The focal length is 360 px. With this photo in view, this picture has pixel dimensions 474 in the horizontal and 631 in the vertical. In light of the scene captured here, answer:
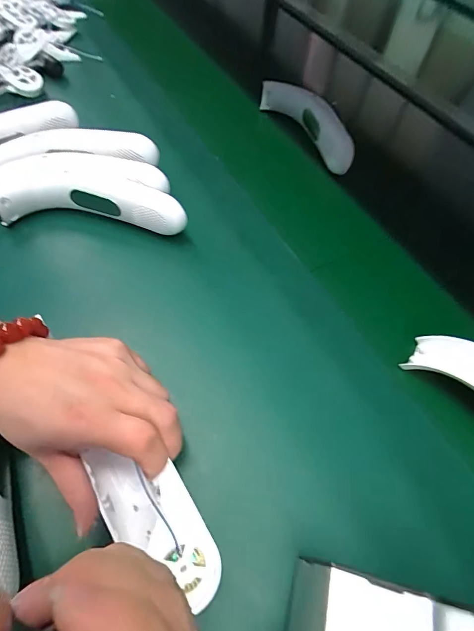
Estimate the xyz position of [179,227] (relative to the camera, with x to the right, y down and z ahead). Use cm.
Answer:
(-6.3, -9.7, 39.1)

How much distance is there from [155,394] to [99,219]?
245mm

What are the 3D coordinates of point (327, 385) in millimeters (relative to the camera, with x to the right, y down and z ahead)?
(89, 68, 351)

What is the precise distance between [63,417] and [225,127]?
2.038ft

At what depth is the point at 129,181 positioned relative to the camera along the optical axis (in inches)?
14.85

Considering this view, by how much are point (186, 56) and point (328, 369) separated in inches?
26.36

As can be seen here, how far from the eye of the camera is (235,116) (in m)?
0.623

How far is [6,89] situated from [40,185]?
25.0cm

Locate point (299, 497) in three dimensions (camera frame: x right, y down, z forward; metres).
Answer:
(0.052, 0.152, 0.298)

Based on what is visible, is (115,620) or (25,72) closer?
(115,620)

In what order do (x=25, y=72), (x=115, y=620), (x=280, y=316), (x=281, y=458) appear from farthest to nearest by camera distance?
(x=25, y=72) → (x=280, y=316) → (x=281, y=458) → (x=115, y=620)

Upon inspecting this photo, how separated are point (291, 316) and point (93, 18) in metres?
0.670

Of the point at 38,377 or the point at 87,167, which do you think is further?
the point at 87,167

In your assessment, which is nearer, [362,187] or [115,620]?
[115,620]

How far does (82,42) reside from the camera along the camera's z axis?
0.596 m

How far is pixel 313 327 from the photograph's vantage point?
37.3cm

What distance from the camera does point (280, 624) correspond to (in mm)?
237

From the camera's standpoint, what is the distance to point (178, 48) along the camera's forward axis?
2.277 feet

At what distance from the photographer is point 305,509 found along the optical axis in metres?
0.291

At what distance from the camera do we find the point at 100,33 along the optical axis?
0.623 m

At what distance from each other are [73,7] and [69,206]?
1.634 feet

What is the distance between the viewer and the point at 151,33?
80.2cm

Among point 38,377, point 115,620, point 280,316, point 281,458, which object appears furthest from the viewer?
point 280,316
